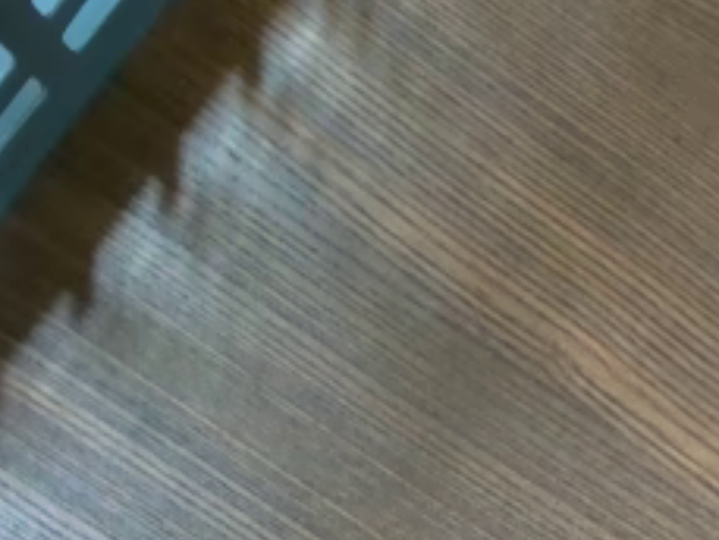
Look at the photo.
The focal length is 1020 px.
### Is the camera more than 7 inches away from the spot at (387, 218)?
yes

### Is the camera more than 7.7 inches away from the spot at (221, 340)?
yes

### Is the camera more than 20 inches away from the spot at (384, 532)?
no

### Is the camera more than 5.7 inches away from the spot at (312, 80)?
yes

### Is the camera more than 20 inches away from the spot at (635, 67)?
no

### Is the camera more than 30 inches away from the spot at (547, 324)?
no

